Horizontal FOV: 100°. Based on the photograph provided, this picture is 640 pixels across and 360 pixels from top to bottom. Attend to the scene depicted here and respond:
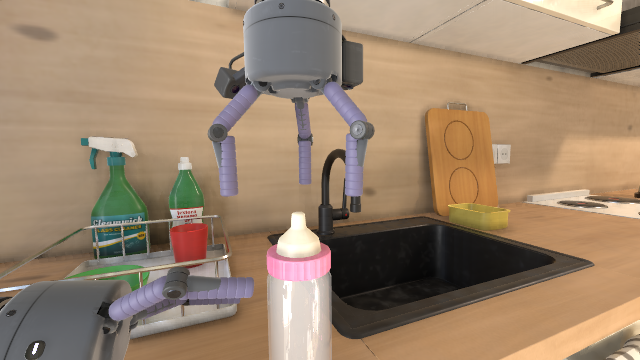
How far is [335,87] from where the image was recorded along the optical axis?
20.8cm

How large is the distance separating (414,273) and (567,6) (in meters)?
0.895

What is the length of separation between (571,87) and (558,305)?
146.9cm

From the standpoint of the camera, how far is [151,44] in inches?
26.01

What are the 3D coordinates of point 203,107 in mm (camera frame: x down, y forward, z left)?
(-192, 716, 309)

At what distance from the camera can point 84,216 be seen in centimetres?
63.6

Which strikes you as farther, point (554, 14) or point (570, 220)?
point (570, 220)

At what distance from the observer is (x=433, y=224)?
2.847 ft

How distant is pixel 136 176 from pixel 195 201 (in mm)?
167

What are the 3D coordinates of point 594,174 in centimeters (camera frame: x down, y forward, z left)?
(-3.1, 150.4, -152.8)

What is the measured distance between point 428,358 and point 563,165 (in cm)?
158.4

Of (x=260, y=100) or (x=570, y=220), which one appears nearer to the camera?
(x=260, y=100)

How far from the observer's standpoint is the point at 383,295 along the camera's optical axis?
2.504ft

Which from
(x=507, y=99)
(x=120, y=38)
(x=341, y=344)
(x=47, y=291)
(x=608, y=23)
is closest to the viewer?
(x=47, y=291)

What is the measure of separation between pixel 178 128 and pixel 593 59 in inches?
65.16

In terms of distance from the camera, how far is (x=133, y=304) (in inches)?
6.72

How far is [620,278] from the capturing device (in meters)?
0.484

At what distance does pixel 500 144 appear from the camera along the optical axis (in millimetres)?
1170

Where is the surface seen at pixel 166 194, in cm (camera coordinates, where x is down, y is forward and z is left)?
(3.7, 69.8, 39.7)

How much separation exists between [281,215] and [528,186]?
1.201 m

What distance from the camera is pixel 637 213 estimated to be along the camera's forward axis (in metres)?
0.994

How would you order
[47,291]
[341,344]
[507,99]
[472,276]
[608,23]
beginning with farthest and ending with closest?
[507,99] > [608,23] > [472,276] > [341,344] > [47,291]

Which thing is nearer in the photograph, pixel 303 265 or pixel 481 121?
pixel 303 265
